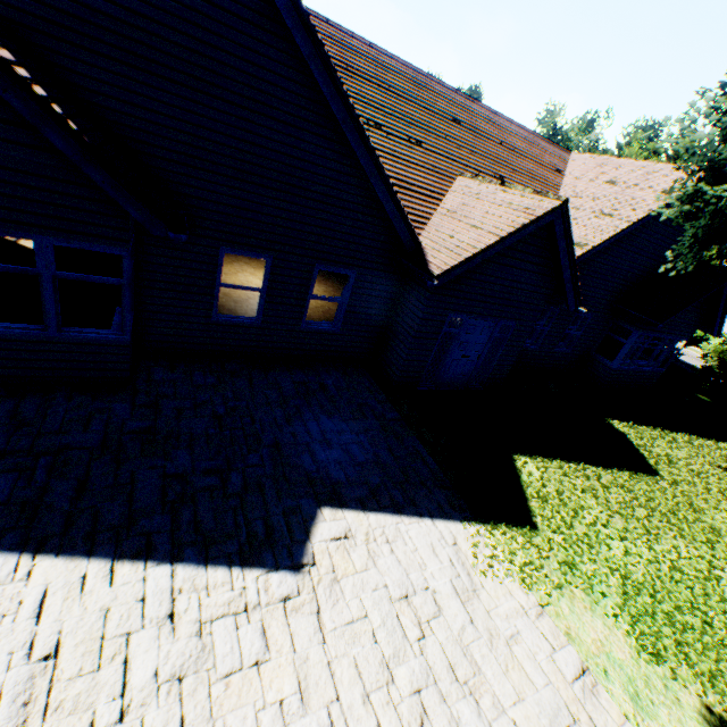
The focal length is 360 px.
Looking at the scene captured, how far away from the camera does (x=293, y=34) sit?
559 centimetres

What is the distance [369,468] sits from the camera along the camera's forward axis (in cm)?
673

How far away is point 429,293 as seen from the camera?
27.7ft

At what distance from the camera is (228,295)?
1166 cm

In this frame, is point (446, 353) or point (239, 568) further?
point (446, 353)

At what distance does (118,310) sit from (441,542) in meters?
7.17

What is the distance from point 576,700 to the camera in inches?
171

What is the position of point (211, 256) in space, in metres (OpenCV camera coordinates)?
(-3.00, -2.12, 7.18)

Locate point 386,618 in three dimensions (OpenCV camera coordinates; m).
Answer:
(0.29, 3.17, 4.52)

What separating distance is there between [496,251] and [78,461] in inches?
329

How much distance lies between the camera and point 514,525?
6531 mm

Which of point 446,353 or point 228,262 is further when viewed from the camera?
point 228,262

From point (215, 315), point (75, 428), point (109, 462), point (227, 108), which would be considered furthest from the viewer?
point (215, 315)

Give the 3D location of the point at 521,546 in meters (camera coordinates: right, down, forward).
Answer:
(2.67, 3.09, 6.12)

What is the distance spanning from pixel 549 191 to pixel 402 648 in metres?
14.6

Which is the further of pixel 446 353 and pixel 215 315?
pixel 446 353

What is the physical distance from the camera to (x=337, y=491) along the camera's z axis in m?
6.04

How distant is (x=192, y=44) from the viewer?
550 cm

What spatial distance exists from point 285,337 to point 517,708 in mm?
7478

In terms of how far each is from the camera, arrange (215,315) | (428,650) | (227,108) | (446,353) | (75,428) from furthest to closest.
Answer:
(446,353) → (215,315) → (227,108) → (75,428) → (428,650)

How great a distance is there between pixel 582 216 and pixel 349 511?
12.2 meters

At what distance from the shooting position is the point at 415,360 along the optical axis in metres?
9.41

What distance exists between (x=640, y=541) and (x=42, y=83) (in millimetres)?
11880
